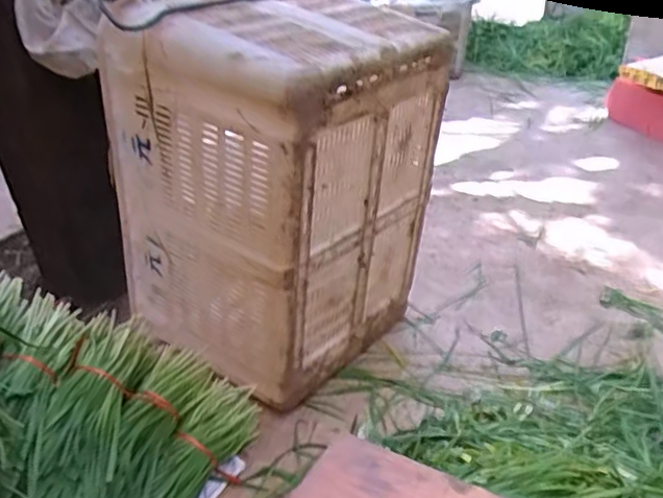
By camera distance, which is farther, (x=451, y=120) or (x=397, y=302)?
(x=451, y=120)

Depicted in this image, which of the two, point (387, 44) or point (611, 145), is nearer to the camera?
point (387, 44)

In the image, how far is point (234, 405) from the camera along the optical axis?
965mm

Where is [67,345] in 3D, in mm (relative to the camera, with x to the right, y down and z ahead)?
(-381, 138, 897)

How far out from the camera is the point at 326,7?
95.2cm

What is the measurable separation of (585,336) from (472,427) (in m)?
0.456

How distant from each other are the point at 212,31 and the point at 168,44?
0.199 ft

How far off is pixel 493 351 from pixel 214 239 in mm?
552

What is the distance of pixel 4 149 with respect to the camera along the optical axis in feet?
3.894

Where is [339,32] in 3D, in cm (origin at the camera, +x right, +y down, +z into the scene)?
(1.1, -29.7, 86.6)

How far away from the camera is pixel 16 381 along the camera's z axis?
0.827 meters

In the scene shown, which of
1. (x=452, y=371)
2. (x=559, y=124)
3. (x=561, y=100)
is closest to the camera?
(x=452, y=371)

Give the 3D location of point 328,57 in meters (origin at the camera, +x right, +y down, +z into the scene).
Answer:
(-0.003, -0.237, 0.782)

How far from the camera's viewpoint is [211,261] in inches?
38.82

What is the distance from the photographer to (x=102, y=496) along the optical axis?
30.53 inches

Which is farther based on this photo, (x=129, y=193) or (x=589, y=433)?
(x=129, y=193)

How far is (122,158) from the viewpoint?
96.2 centimetres

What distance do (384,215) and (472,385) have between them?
1.094ft

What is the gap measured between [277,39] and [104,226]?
0.684 meters

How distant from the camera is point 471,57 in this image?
2560 mm

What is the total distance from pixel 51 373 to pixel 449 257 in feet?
2.858

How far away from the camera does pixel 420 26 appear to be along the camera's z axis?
947 millimetres

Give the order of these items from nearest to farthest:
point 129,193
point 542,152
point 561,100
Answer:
point 129,193, point 542,152, point 561,100
